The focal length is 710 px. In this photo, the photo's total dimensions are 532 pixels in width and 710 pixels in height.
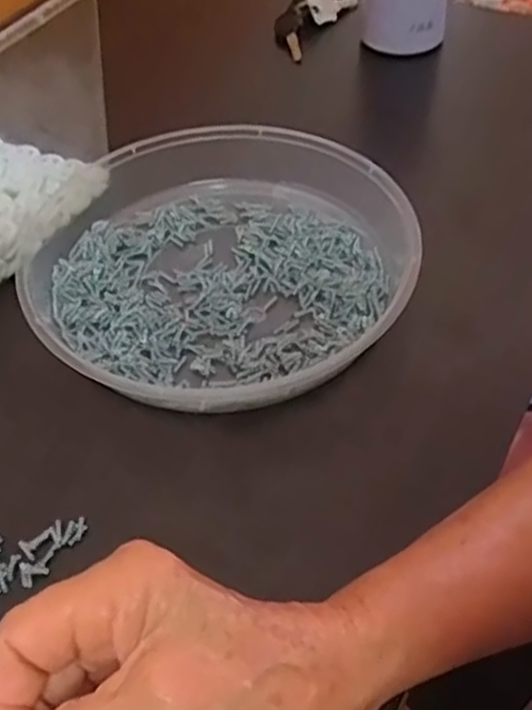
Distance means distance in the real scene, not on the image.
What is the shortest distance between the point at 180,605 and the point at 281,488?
0.494ft

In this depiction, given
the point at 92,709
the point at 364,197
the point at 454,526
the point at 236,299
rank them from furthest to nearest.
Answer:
the point at 364,197, the point at 236,299, the point at 454,526, the point at 92,709

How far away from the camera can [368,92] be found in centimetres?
69.6

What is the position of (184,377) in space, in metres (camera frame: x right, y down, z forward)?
(-0.046, 0.013, 0.401)

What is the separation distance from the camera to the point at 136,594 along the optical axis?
0.206m

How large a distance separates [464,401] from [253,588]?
167 mm

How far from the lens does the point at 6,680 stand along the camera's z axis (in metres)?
0.206

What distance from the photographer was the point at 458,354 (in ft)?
1.367

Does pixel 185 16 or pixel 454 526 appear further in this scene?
pixel 185 16

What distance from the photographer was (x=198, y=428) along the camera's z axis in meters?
0.377

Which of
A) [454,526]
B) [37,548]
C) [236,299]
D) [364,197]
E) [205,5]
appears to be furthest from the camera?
[205,5]

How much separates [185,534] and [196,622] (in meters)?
0.137

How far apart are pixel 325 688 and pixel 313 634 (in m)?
0.016

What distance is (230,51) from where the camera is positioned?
0.788 metres

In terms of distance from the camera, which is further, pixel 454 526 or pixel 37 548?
pixel 37 548

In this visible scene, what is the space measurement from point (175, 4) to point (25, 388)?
56.7 cm

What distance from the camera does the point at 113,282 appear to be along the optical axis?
0.455 meters

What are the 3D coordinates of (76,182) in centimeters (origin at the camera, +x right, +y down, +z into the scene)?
(-13.9, -12.6, 52.4)

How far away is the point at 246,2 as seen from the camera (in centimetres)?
76.9

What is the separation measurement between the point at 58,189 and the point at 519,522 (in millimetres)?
394

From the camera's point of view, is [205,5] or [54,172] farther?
[205,5]

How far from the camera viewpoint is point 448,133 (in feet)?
2.401

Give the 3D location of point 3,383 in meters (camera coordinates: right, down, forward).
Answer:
(-0.152, 0.016, 0.409)
